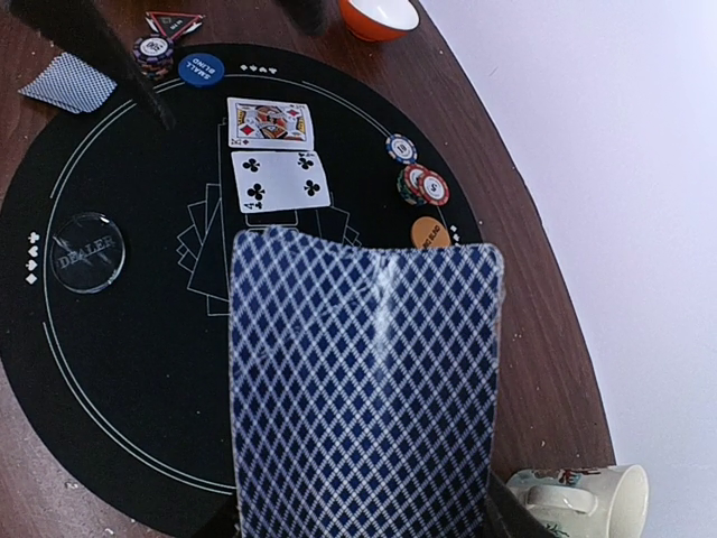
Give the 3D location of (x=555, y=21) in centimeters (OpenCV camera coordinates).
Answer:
(27.4, -34.9, 41.8)

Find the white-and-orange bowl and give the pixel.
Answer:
(380,17)

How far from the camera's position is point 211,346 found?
260mm

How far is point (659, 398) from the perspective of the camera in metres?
0.397

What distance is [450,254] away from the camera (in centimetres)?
7.3

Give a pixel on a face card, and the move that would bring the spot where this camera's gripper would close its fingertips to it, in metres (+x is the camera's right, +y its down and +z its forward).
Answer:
[269,120], offset (-0.093, -0.196, 0.251)

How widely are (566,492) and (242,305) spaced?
30.4 cm

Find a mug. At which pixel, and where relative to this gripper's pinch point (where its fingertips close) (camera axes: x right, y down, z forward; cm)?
[577, 499], offset (16.9, 13.1, 13.8)

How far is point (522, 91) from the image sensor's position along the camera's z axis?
0.494 m

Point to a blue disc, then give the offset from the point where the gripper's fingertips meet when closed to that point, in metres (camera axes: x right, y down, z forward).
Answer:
(203, 68), offset (-0.163, -0.253, 0.232)

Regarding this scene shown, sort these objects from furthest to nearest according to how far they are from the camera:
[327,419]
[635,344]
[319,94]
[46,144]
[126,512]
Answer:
[635,344]
[319,94]
[46,144]
[126,512]
[327,419]

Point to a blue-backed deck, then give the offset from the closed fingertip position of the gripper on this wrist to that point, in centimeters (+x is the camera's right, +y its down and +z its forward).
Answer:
[363,382], offset (-0.2, -3.3, -2.4)

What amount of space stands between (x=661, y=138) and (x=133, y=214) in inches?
22.32

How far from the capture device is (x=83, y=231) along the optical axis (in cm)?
23.3

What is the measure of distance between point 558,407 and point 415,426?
447 mm

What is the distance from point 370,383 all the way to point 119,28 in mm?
448

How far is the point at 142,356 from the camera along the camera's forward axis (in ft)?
0.769

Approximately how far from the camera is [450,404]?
0.226ft

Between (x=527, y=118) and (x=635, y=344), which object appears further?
(x=527, y=118)

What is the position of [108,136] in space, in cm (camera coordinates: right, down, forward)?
(-22.0, -11.2, 26.4)

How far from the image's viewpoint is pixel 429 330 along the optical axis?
7.0cm

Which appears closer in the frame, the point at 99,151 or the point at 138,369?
the point at 138,369
